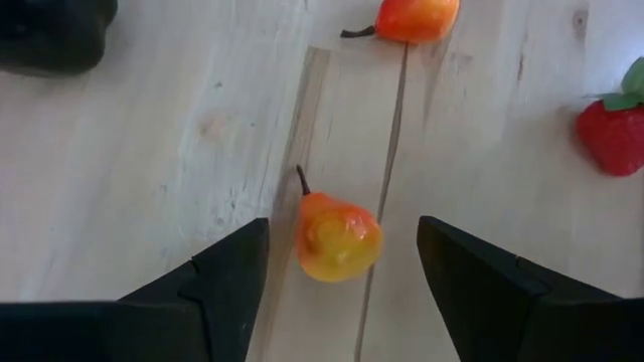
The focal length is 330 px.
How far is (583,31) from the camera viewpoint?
0.158 m

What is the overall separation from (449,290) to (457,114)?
0.089m

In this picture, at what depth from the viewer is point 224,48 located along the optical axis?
0.143 metres

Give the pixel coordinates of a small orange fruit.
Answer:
(337, 238)

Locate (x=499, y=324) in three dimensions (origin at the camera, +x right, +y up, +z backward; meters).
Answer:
(0.037, -0.030, -0.067)

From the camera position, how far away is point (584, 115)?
0.142 meters

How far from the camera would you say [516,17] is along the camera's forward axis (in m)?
0.156

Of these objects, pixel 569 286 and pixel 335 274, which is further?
pixel 335 274

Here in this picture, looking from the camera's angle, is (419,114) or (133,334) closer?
(133,334)

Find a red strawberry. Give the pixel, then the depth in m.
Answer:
[611, 135], 0.134 m

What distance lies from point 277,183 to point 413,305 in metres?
0.075

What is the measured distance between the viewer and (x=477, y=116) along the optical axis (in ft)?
0.484

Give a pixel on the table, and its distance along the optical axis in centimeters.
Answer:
(151,172), 13.3 centimeters

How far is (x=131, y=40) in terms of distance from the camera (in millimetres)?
140

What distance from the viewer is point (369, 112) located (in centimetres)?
14.4

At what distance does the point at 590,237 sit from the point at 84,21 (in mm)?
221

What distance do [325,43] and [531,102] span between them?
9.9cm

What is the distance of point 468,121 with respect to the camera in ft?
0.482

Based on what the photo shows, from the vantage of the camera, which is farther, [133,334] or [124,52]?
[124,52]

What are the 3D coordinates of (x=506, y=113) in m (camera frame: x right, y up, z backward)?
(0.085, 0.030, -0.149)
